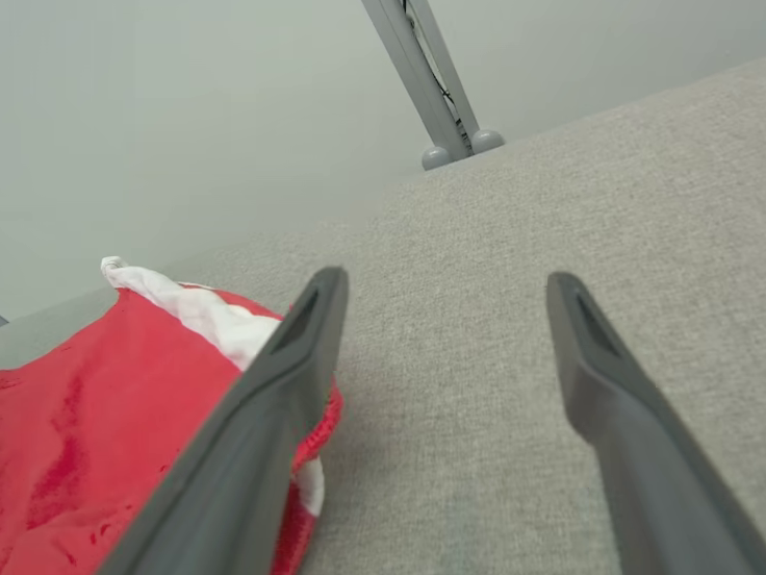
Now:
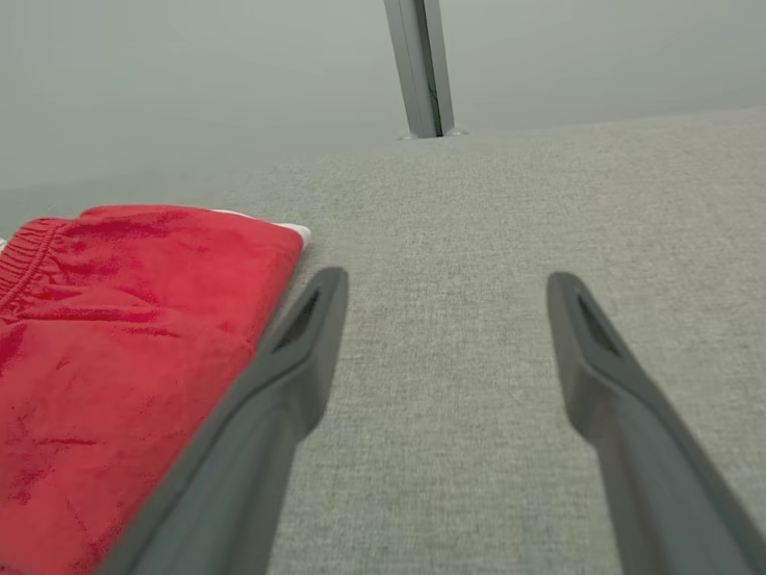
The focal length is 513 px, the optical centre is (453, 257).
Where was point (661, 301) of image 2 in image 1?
[714, 397]
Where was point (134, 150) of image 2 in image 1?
[180, 225]
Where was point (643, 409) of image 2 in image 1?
on the gripper
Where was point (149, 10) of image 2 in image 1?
[152, 92]
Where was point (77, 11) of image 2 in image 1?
[91, 110]
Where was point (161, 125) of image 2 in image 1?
[196, 196]
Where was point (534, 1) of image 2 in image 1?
out of view
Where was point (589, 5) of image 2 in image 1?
out of view
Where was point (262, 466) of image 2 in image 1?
on the gripper
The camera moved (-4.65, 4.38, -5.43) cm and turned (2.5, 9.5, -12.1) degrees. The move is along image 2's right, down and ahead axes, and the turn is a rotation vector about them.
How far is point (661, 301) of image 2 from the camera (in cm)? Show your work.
Match in image 1: (714, 397)
Lens distortion: small
With the camera's turn undone = (714, 397) rotated by (-2.5, -9.5, 12.1) degrees = (583, 453)
Parallax in y = 453 - 301 = 152 px
Pixels from centre = 453 - 257 = 196 px
Depth = (focal length · move down - pixels from centre · move ahead) / parallax = (513 · 4.38 - 196 · (-5.43)) / 152 = (2246.94 - (-1064.28)) / 152 = 3311.22 / 152 = 21.8 cm
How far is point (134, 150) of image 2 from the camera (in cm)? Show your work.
Match in image 1: (180, 225)
Lens distortion: small
With the camera's turn undone = (180, 225) rotated by (-2.5, -9.5, 12.1) degrees = (74, 173)
Parallax in x = 74 - 134 = -60 px
Pixels from centre = 74 - 453 = -379 px
Depth = (focal length · move right - pixels from centre · move ahead) / parallax = (513 · (-4.65) - (-379) · (-5.43)) / (-60) = (-2385.45 - 2057.97) / (-60) = -4443.42 / (-60) = 74.1 cm
